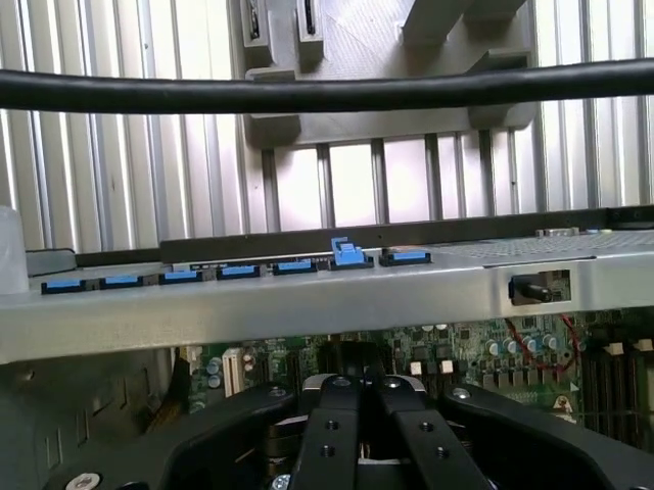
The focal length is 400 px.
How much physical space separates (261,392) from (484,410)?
5.8 cm

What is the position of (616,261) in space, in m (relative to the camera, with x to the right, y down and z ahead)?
(0.090, 0.004, 0.123)

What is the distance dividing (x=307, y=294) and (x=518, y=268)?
6.5 cm

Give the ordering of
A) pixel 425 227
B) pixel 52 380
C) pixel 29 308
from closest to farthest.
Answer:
pixel 29 308 → pixel 52 380 → pixel 425 227

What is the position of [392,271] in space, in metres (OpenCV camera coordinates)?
(0.021, 0.007, 0.127)

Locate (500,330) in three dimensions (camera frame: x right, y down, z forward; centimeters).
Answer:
(12.0, 5.6, 27.6)

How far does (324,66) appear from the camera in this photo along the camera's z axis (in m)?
0.279

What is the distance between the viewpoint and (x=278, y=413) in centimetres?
10.2

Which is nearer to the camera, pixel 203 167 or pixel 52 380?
pixel 52 380

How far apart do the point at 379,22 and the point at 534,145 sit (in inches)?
5.66

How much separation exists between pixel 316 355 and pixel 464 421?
179 mm

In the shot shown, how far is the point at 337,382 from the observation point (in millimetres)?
118

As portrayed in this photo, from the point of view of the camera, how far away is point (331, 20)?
27.8cm

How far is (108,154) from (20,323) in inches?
7.90

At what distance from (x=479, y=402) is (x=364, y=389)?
3.3cm

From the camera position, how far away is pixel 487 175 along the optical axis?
295mm

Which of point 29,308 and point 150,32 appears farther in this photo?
point 150,32

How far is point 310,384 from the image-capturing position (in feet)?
0.395

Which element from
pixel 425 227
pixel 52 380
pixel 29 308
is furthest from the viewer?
pixel 425 227

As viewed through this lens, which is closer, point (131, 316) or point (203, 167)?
point (131, 316)

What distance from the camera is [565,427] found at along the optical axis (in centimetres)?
8.9

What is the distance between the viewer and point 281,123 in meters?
0.255

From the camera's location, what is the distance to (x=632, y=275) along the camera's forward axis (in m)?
0.123
